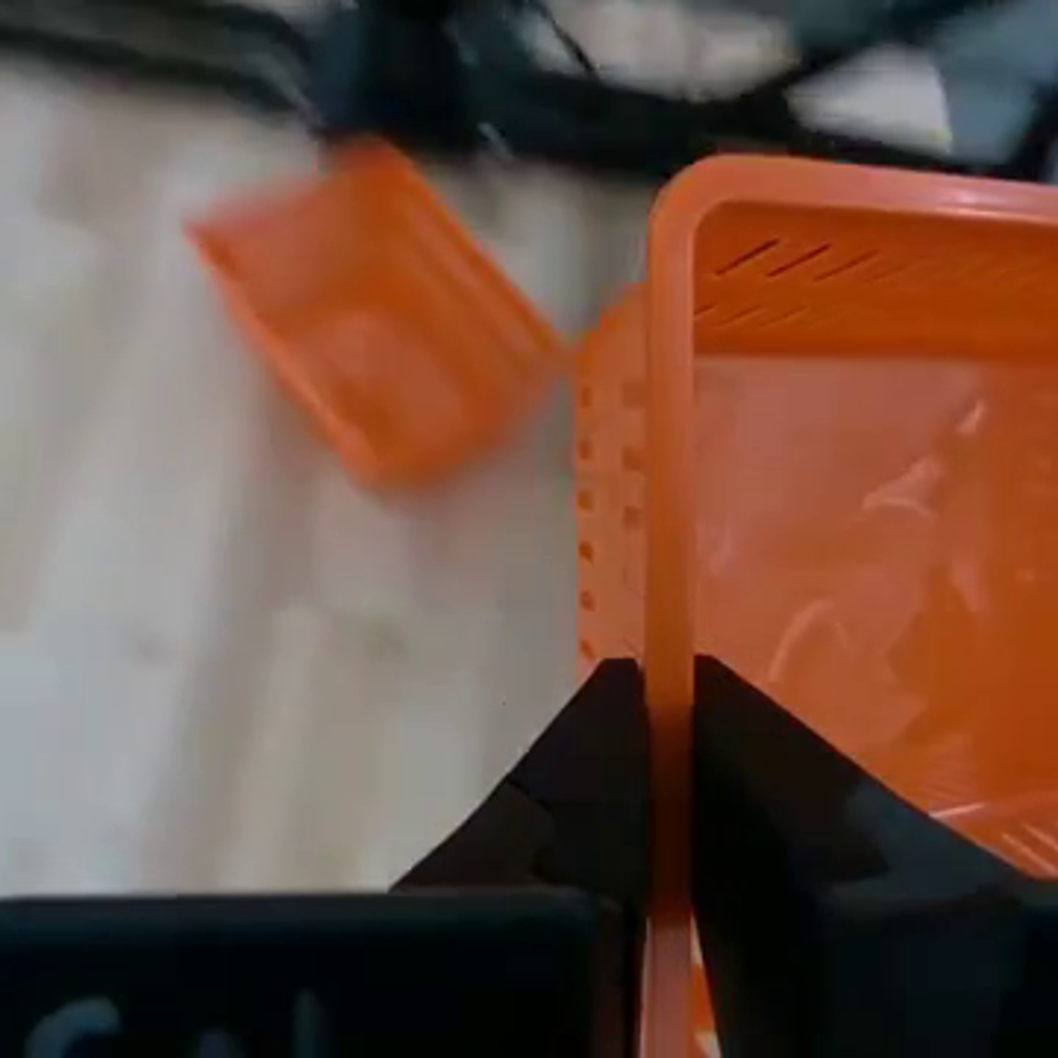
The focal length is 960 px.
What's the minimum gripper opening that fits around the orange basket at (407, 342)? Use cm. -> 15.7
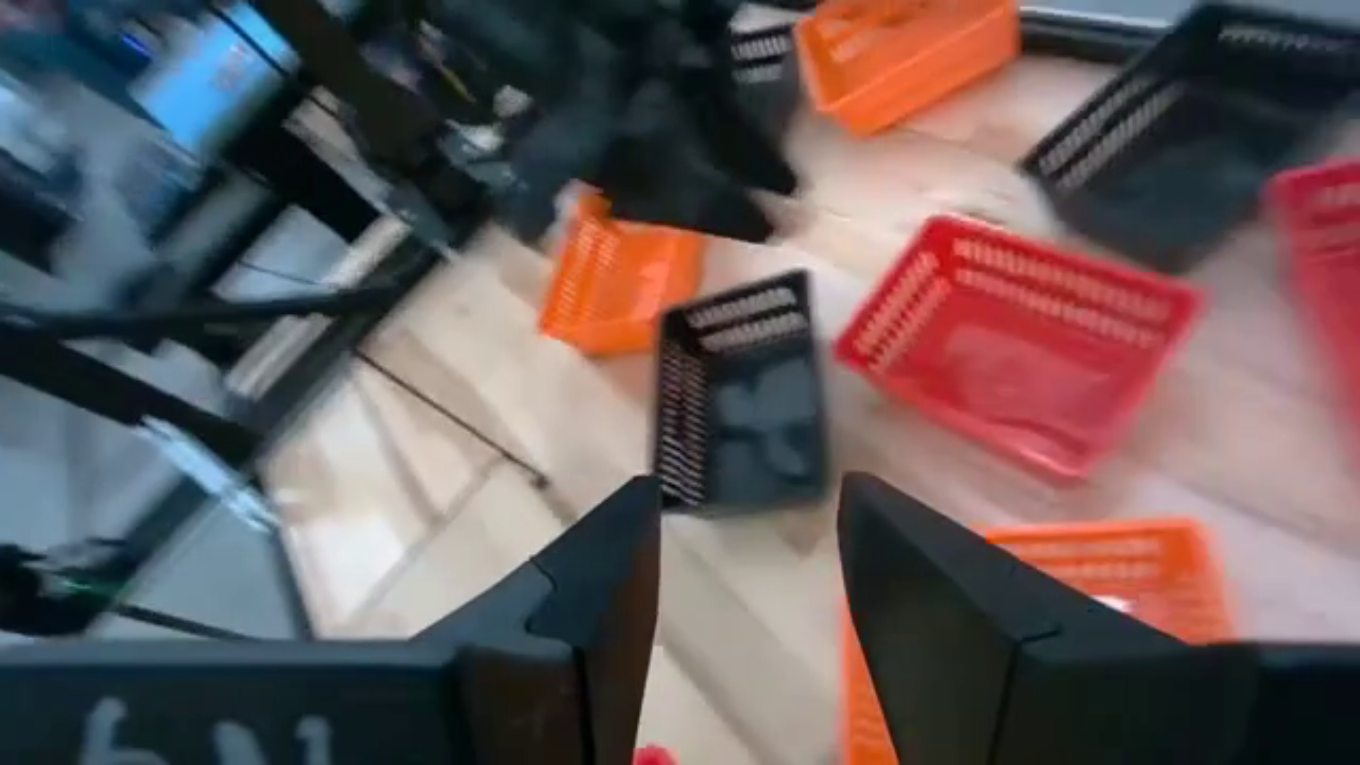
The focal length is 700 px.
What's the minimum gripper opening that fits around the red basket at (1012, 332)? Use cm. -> 15.1
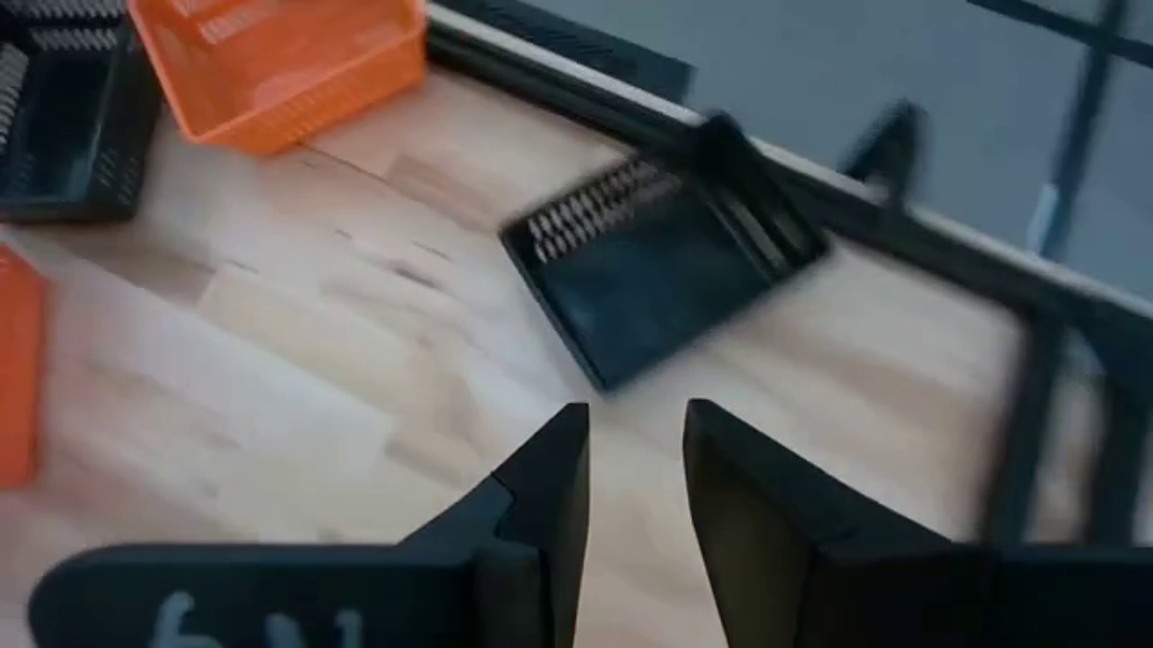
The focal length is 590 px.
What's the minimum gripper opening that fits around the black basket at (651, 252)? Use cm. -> 16.1
